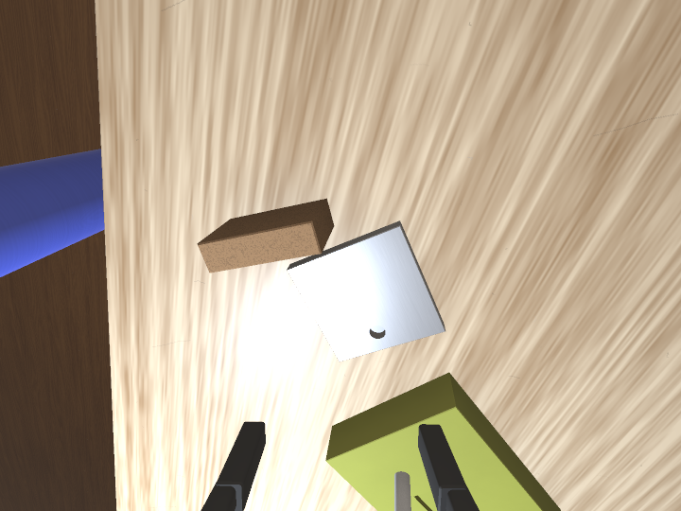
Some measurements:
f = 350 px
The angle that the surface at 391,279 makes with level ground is 0 degrees.
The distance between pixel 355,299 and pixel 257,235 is 0.084 m.
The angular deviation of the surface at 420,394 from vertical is 0 degrees.
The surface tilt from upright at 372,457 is 90 degrees.
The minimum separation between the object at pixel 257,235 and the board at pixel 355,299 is 0.013 m.
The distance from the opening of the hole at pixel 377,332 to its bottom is 0.007 m.
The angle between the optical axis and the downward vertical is 26 degrees.
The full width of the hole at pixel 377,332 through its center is 0.011 m.
